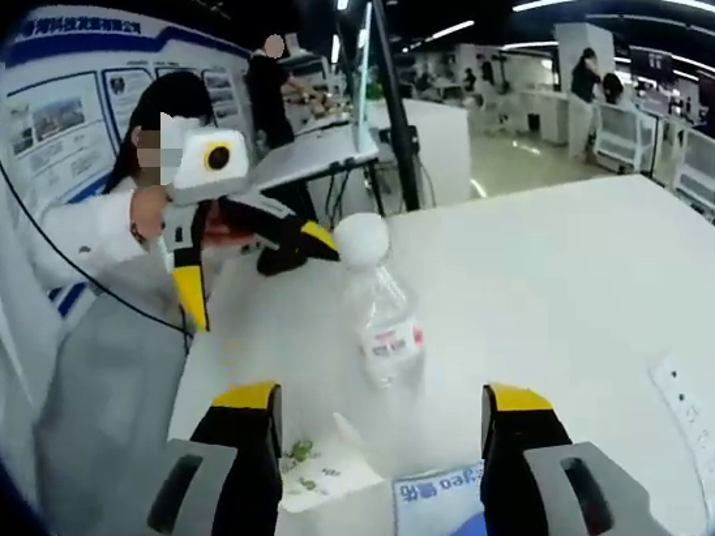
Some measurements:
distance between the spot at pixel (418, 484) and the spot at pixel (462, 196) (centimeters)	209
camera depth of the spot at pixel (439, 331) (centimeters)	30
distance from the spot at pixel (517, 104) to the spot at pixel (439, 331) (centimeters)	488
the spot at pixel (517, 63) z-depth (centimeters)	317
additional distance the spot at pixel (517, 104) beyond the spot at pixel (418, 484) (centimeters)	325
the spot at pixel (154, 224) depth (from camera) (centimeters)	23
